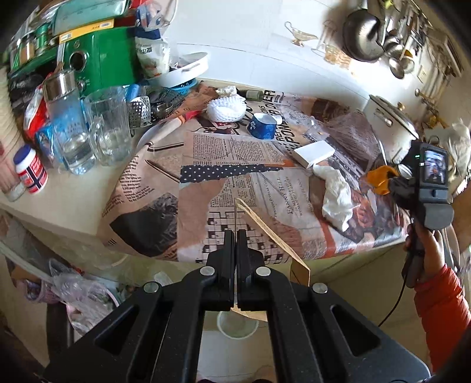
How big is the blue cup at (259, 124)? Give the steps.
True size ≈ 6.3 cm
Edge pixels: (249, 123), (276, 128)
Size in the image = √((276 - 249)² + (128 - 123)²) = 27 px
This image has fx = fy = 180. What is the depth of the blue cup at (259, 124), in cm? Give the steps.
Depth = focal length × true size / size in the image = 180 × 6.3 / 27 = 42.0 cm
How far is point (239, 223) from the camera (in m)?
0.255
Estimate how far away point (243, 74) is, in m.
0.529
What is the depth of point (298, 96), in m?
0.579
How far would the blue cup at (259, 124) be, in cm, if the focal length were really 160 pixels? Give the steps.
Depth = focal length × true size / size in the image = 160 × 6.3 / 27 = 37.3 cm
